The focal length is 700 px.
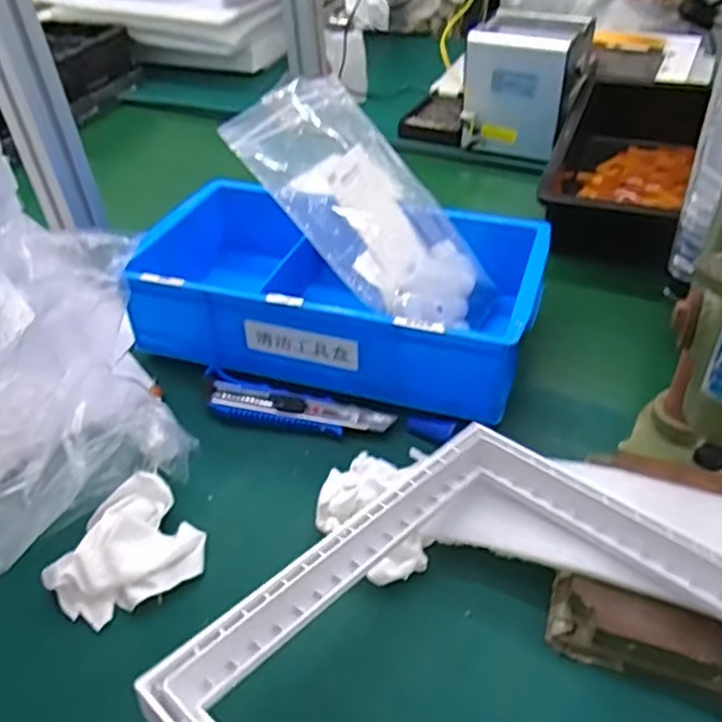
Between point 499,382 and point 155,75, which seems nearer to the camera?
point 499,382

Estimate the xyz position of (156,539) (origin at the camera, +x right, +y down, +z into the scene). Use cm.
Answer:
(-14.4, 12.6, 49.1)

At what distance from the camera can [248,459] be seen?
0.55 metres

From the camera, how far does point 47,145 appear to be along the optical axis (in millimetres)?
631

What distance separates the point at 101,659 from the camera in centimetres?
45.4

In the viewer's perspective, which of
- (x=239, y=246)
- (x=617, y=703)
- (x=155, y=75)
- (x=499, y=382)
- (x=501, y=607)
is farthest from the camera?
(x=155, y=75)

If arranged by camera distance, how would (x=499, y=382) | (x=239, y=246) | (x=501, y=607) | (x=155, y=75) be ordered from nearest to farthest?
(x=501, y=607) → (x=499, y=382) → (x=239, y=246) → (x=155, y=75)

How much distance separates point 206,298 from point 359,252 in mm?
132

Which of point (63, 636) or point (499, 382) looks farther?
point (499, 382)

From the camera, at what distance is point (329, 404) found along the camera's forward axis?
22.62 inches

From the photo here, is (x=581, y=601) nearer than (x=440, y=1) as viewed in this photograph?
Yes

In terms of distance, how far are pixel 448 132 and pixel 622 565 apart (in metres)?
0.67

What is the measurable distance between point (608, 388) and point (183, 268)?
16.61 inches

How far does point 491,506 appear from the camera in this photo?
0.46 metres

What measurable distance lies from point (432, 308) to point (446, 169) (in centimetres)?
38.1

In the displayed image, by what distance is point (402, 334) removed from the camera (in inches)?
20.93

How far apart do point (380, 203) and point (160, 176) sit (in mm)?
757

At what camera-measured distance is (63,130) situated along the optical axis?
629 mm

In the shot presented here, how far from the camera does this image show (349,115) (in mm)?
622

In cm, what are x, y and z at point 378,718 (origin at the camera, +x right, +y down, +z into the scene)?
(1.0, 20.8, 40.5)

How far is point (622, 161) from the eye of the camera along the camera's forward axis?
0.84 meters

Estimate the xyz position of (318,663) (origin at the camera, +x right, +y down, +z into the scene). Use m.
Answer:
(-0.026, 0.184, 0.424)
